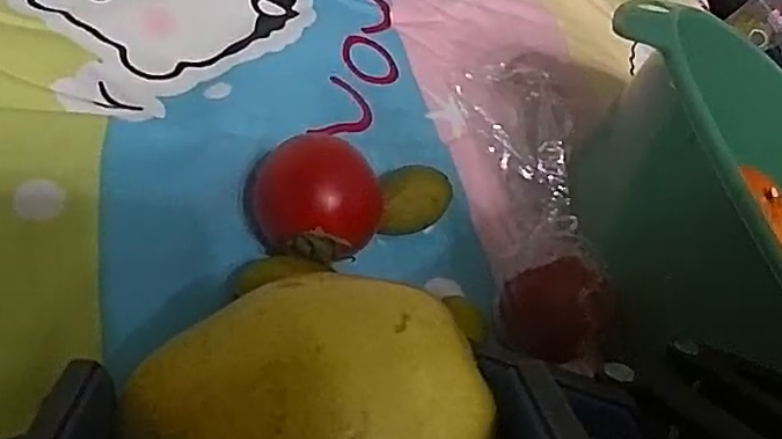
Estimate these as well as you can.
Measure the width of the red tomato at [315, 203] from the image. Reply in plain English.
I'd put it at 3.2 cm.
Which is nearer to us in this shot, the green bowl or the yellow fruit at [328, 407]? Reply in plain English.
It looks like the yellow fruit is nearer.
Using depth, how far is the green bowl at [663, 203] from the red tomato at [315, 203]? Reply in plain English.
Around 10.0 cm, point to point.
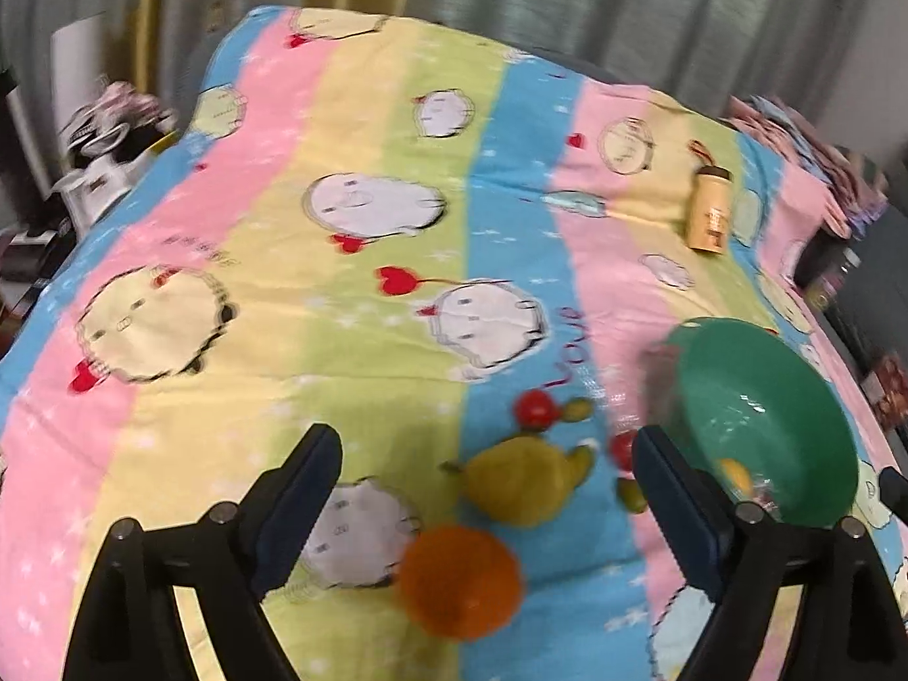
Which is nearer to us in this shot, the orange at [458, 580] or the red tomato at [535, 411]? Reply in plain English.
It looks like the orange is nearer.
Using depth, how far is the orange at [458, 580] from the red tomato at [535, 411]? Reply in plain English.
Around 13.7 cm, point to point.
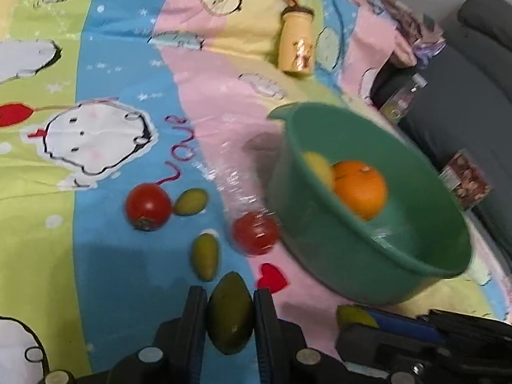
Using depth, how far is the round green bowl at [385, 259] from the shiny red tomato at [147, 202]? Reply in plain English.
Around 15.4 cm, point to point.
